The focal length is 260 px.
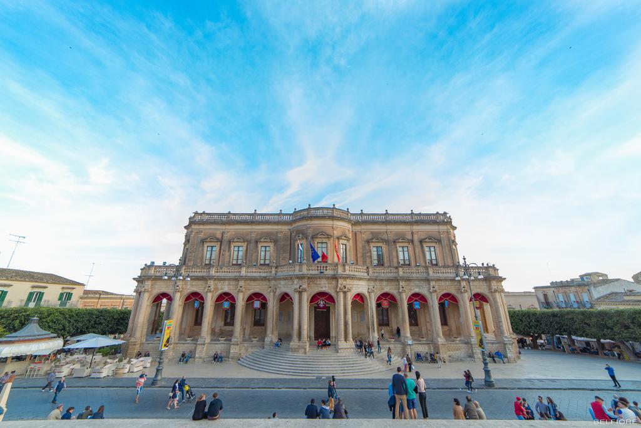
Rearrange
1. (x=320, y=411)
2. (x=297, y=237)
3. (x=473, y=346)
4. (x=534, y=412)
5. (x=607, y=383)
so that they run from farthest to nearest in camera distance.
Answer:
1. (x=297, y=237)
2. (x=473, y=346)
3. (x=607, y=383)
4. (x=534, y=412)
5. (x=320, y=411)

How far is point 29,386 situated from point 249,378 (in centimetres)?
1490

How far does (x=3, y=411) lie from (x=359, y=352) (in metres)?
23.4

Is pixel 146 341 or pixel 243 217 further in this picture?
pixel 243 217

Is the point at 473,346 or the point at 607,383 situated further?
the point at 473,346

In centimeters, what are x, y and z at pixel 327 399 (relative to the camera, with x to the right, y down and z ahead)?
(39, 1097, 1559)

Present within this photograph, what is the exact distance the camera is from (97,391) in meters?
17.4

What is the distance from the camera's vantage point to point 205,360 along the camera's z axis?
2664 cm

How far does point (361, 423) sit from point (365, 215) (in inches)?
1206

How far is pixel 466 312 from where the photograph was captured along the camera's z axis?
90.7 feet

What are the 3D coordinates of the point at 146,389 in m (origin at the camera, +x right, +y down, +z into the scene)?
(-11.75, 11.81, 17.75)

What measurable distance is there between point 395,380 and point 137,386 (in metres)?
15.9

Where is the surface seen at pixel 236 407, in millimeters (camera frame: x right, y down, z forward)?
(-4631, 10719, 14594)

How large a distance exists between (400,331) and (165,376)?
72.0ft

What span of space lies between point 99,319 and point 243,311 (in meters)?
17.3

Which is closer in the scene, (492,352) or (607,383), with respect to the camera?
(607,383)

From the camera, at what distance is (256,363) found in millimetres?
24297

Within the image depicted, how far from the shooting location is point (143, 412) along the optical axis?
13.7 meters

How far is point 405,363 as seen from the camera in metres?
22.3

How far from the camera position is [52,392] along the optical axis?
17.2 meters

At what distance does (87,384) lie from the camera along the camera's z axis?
18812 mm

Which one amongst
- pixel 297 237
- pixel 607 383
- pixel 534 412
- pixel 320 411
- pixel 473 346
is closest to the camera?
pixel 320 411

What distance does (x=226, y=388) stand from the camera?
59.1ft
